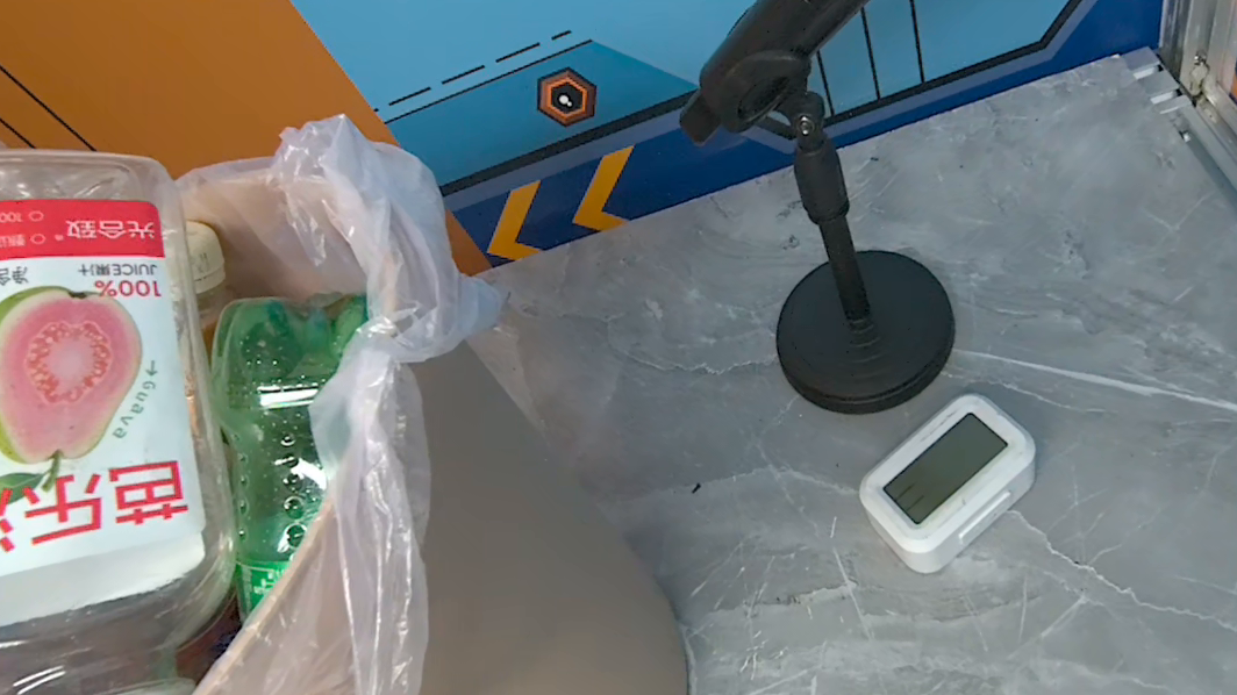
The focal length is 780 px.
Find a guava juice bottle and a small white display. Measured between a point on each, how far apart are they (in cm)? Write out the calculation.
Guava juice bottle: at (43, 415), depth: about 18.5 cm
Small white display: at (950, 482), depth: about 41.1 cm
Offset across the image: about 28.6 cm
Depth offset = 41.1 - 18.5 = 22.6 cm
Distance = sqrt(offset across the image^2 + depth offset^2) = sqrt(28.6^2 + 22.6^2) = 36.5 cm
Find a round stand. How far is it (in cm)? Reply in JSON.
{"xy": [860, 331], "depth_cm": 49.6}
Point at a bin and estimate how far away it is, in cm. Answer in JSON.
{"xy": [547, 633], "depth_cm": 29.5}
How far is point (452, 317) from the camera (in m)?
0.222
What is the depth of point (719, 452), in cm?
50.5
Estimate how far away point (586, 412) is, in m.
0.559
